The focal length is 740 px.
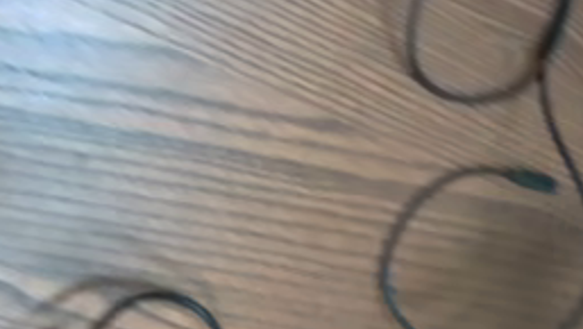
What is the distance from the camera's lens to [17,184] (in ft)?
1.03

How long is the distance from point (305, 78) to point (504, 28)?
13.3 cm

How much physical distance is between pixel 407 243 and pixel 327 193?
0.07 metres

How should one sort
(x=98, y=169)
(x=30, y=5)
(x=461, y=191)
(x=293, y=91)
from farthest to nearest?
(x=461, y=191) → (x=293, y=91) → (x=98, y=169) → (x=30, y=5)

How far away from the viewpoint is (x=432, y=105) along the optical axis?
0.43 metres

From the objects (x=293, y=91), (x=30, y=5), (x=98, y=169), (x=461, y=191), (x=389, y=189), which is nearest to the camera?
(x=30, y=5)

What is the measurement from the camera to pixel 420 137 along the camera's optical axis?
42.6 cm

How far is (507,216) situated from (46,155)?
0.28 m

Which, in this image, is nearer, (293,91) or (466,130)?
(293,91)

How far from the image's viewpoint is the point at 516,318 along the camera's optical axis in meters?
0.49

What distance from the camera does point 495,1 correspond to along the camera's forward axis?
0.44m

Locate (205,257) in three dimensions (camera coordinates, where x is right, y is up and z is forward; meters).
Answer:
(-0.044, -0.047, 0.368)

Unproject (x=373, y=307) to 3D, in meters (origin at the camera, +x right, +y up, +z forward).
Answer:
(0.046, -0.083, 0.428)

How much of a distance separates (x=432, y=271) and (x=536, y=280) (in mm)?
88

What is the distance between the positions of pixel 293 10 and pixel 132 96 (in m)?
0.09

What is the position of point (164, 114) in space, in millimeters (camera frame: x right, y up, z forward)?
(-60, 23, 346)

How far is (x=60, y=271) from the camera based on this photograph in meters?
0.33

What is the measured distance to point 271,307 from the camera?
392 mm

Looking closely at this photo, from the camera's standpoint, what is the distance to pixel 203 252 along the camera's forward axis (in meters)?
0.37

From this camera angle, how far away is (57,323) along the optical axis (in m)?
0.33

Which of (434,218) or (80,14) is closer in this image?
(80,14)

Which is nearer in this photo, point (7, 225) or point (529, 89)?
point (7, 225)

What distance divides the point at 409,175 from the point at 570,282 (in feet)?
0.53
